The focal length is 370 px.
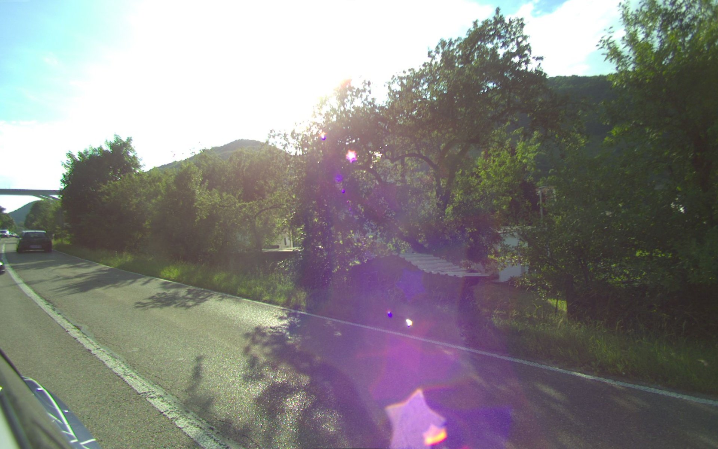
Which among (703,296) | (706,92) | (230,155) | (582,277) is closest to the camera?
(706,92)

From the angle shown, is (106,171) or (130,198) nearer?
(130,198)

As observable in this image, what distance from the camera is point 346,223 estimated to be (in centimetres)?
1006

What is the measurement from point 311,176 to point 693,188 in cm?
690

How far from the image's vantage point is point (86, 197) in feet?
91.7

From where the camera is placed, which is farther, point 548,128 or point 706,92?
point 548,128

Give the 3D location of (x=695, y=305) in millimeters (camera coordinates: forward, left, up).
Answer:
(5260, -4821, -1129)

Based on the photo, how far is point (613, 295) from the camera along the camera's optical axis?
5.92 m

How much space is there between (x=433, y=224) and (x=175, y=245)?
11.9 m

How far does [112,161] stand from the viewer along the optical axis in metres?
29.3

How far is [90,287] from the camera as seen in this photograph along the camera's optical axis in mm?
9697

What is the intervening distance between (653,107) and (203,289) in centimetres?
957

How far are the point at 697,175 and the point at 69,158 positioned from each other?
1361 inches

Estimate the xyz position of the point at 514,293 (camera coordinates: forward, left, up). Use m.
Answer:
(14.15, -6.12, -2.59)

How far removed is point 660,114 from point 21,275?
1791cm

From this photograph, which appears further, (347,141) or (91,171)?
(91,171)

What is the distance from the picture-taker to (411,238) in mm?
11426

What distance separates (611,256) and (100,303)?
975 centimetres

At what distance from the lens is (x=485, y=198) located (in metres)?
12.6

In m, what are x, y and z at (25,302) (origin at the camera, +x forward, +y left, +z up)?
(7.78, 6.84, -1.61)

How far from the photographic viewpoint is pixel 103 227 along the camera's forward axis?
23.7 m

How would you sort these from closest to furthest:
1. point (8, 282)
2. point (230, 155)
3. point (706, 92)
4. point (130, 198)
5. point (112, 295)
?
point (706, 92) < point (112, 295) < point (8, 282) < point (230, 155) < point (130, 198)

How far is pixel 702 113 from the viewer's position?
170 inches
